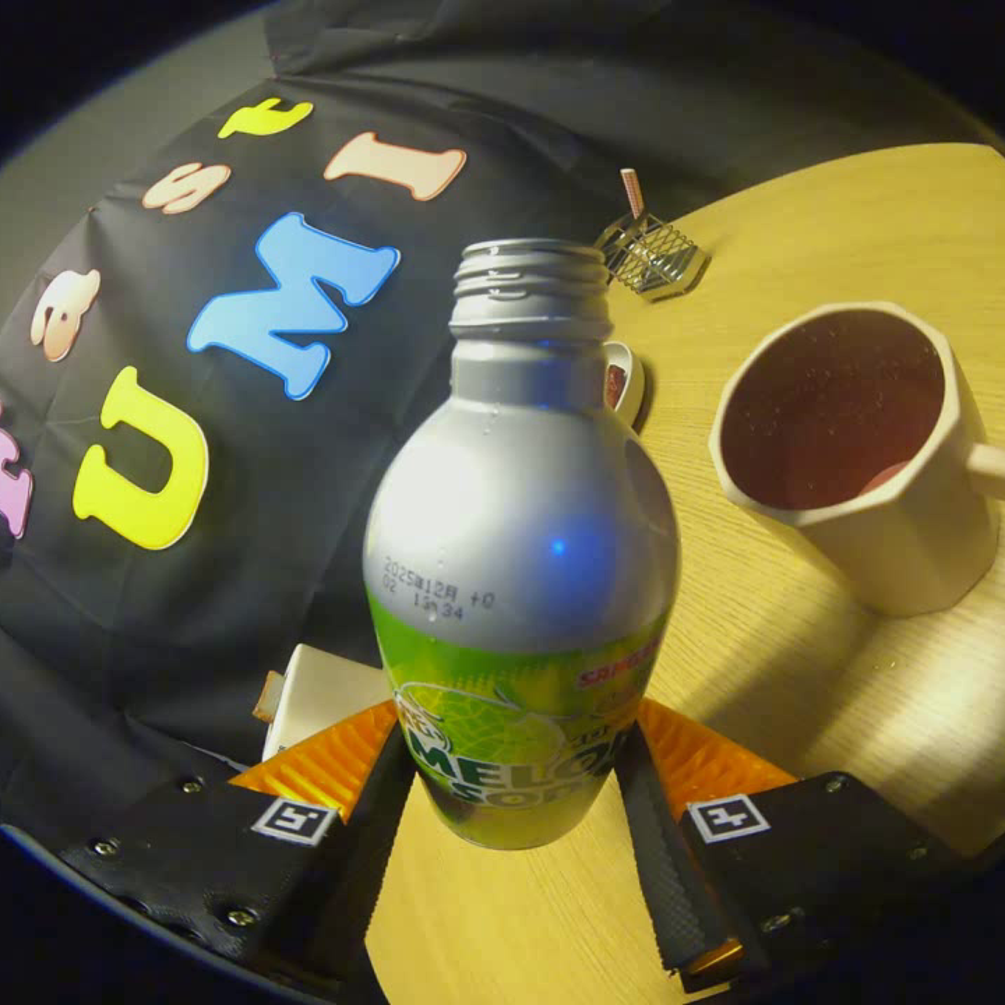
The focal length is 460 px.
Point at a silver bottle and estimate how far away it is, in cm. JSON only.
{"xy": [518, 559], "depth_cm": 7.2}
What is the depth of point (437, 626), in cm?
7.6
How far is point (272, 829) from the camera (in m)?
0.059
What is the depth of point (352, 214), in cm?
63.1
